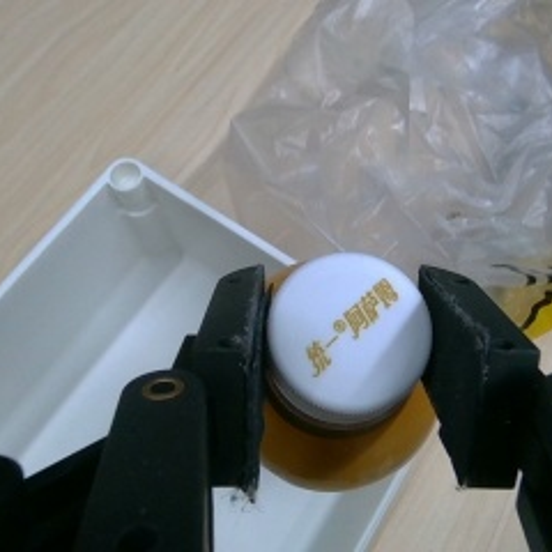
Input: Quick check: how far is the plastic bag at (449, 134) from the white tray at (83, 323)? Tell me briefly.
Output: approx 9.3 inches
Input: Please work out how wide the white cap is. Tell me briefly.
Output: 1.2 inches, roughly.
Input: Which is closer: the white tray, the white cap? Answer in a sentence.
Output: The closer one is the white cap.
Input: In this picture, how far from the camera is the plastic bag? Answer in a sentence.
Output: It's roughly 10.5 inches from the lens.
